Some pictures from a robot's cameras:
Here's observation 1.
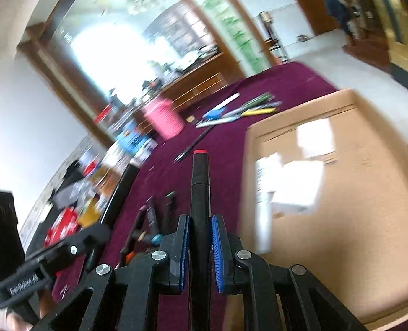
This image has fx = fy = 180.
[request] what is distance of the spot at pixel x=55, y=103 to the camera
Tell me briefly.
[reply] About 133 centimeters from the camera.
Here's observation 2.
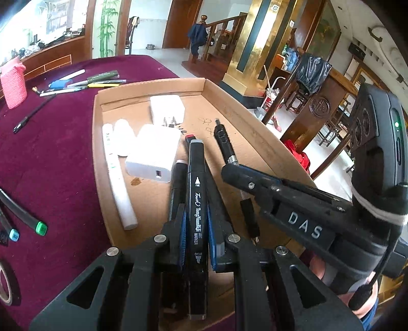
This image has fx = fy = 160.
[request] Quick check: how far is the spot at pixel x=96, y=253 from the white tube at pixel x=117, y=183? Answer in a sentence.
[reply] My estimate is 7 centimeters.
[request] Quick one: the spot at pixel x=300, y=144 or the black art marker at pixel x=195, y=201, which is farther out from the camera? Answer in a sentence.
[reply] The spot at pixel x=300, y=144, it's more distant.
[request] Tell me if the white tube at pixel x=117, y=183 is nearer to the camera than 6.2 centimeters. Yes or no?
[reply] no
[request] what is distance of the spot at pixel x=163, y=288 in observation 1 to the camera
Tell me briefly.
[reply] About 6 centimeters from the camera.
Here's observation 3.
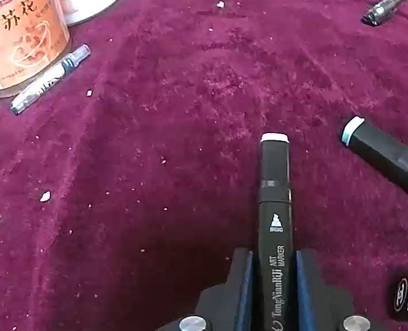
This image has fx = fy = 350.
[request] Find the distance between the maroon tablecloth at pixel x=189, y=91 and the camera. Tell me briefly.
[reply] Around 19 centimeters.
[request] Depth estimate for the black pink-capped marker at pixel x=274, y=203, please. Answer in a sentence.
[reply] The camera is 13 centimeters from the black pink-capped marker at pixel x=274, y=203.
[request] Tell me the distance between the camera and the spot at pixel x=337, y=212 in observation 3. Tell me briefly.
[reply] About 13 centimeters.
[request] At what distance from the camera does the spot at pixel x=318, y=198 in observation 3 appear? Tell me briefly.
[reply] Roughly 14 centimeters from the viewpoint.
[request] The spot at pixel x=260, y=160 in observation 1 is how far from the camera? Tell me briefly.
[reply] Maybe 27 centimeters.
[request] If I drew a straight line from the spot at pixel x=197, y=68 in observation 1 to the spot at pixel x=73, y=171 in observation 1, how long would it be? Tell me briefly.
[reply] Around 135 centimeters, point to point.
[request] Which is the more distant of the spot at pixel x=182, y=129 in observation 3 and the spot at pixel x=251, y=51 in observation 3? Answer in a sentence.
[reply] That's the spot at pixel x=251, y=51 in observation 3.
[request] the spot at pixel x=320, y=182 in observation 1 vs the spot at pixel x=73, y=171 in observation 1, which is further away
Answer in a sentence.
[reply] The spot at pixel x=73, y=171 in observation 1 is the more distant one.
